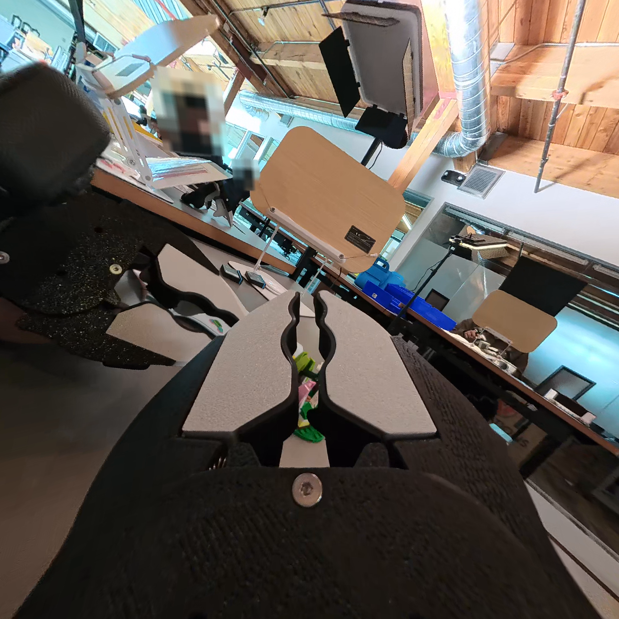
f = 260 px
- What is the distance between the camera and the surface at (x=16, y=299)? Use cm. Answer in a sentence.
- In this image, the depth of the surface at (x=16, y=299) is roughly 11.9 cm.
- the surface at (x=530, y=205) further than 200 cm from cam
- yes
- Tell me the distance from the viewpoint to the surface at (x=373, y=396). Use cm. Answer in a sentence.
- From where the picture was taken, the surface at (x=373, y=396) is about 7.3 cm away.
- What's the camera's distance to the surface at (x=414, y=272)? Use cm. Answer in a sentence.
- Seen from the camera, the surface at (x=414, y=272) lies at a depth of 401.8 cm.
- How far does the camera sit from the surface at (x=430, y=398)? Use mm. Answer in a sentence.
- The surface at (x=430, y=398) is at a depth of 72 mm.
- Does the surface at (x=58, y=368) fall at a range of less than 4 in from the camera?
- no
